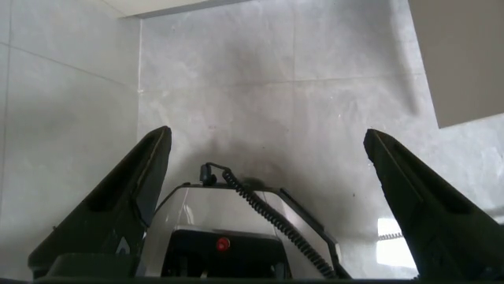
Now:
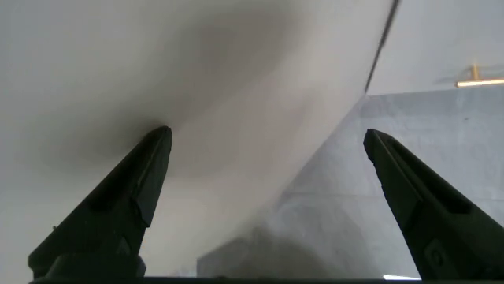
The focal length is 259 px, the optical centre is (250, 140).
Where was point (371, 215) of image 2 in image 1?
[404, 88]
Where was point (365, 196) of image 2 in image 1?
[399, 71]
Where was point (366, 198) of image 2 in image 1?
[399, 72]
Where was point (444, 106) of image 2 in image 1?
out of view
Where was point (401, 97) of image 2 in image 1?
out of view
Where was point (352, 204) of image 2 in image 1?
[386, 80]
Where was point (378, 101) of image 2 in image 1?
out of view
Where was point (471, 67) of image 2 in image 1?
out of view
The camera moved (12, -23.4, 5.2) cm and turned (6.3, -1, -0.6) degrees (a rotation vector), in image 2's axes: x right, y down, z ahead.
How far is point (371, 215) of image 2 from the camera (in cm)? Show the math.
Same point in image 1: (404, 88)
Lens distortion: small
Corrected for the turn = (404, 88) rotated by (-6.3, 1, 0.6) degrees = (408, 118)
Shift in y = 118 − 215 = -97 px
Pixels from centre = 118 − 140 = -22 px
Depth = (focal length × move down − pixels from centre × move ahead) / shift = (259 × (-23.4) − (-22) × 5.2) / (-97) = (-6060.6 − (-114.4)) / (-97) = -5946.2 / (-97) = 61.3 cm
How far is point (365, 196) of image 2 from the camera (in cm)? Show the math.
Same point in image 1: (399, 71)
Lens distortion: small
Corrected for the turn = (399, 71) rotated by (-6.3, 1, 0.6) degrees = (402, 102)
Shift in y = 102 − 196 = -94 px
Pixels from centre = 102 − 140 = -38 px
Depth = (focal length × move down − pixels from centre × move ahead) / shift = (259 × (-23.4) − (-38) × 5.2) / (-94) = (-6060.6 − (-197.6)) / (-94) = -5863 / (-94) = 62.4 cm
